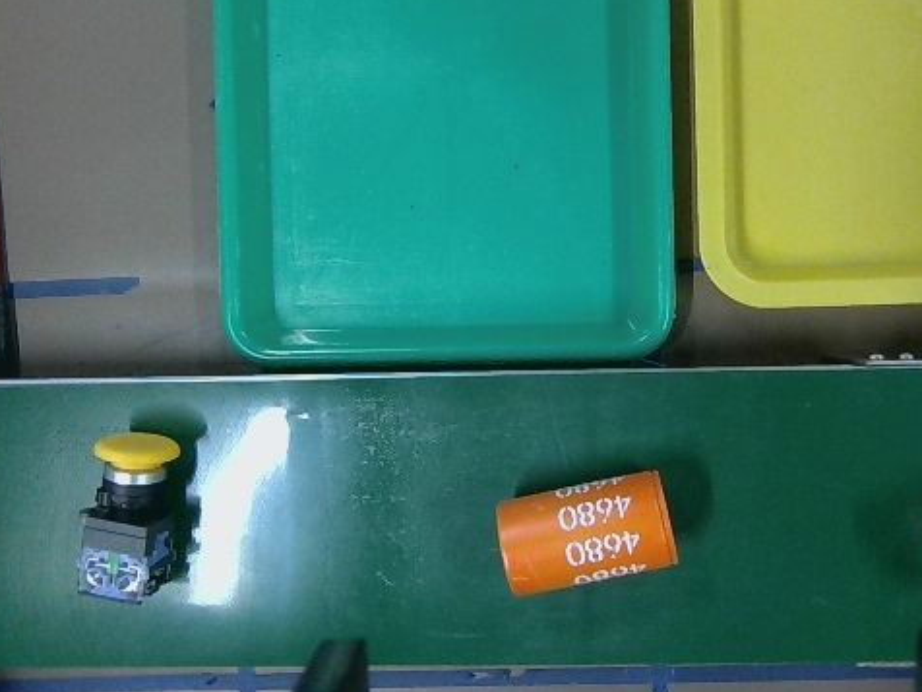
fingertip-to-orange cylinder near (597, 532) distance: 27 cm.
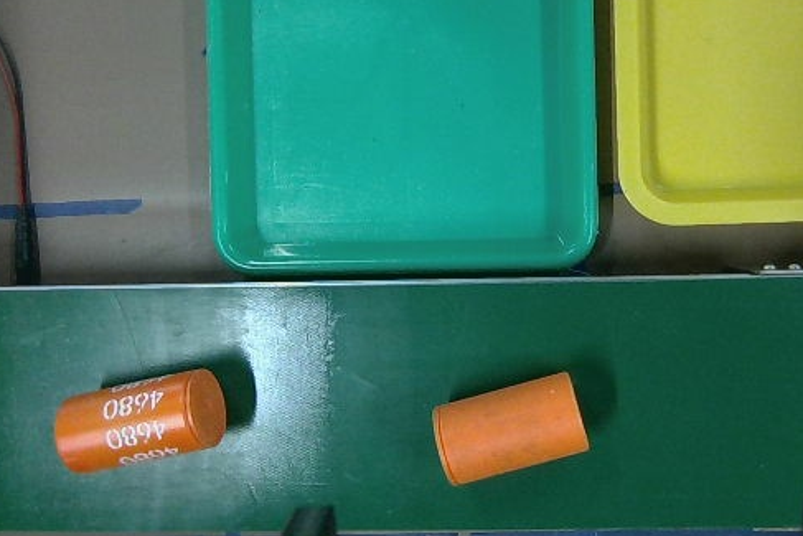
fingertip-to-orange cylinder near (172, 414) distance: 34 cm.
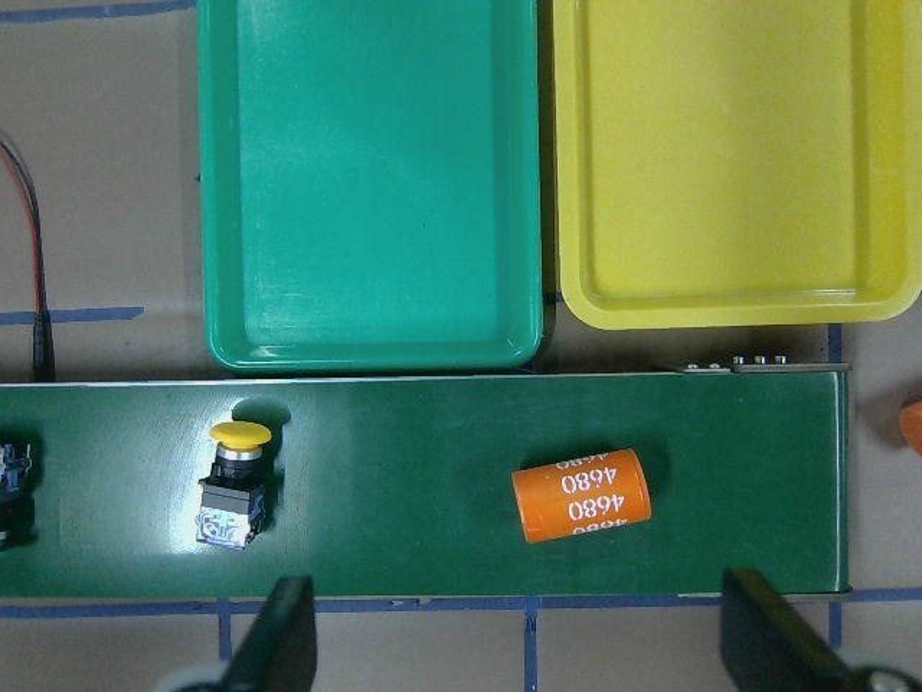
fingertip-to-orange cylinder near (587, 493) distance: 28 cm.
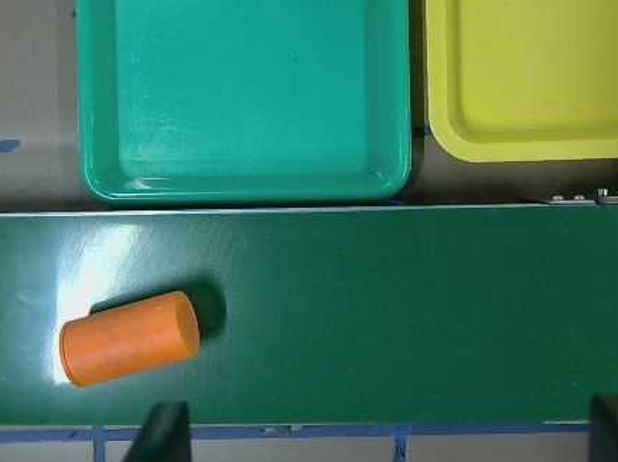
fingertip-to-orange cylinder near (133, 338) distance: 32 cm.
